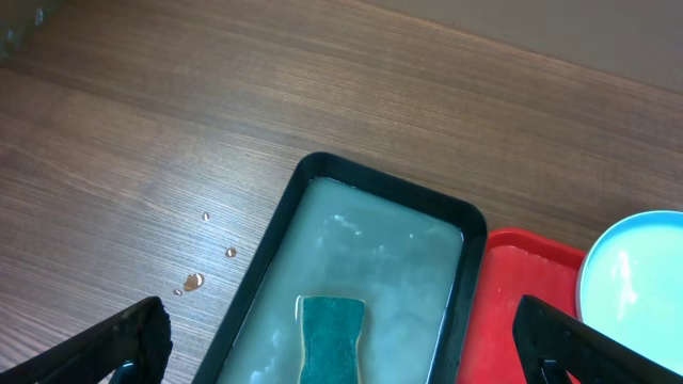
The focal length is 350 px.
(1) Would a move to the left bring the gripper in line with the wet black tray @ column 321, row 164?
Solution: Yes.
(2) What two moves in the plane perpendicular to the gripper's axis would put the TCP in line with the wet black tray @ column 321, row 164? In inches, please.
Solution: Left: 0.8 in, then down: 2.3 in.
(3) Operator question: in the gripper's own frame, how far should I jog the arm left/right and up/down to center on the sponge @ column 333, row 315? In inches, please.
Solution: Left: 0.3 in, then down: 5.8 in.
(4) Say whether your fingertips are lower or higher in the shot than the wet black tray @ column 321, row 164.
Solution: Lower.
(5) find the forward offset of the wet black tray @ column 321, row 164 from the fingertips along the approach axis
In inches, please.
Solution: Approximately 10.2 in.
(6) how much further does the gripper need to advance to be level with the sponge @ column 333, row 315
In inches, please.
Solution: Approximately 5.7 in.
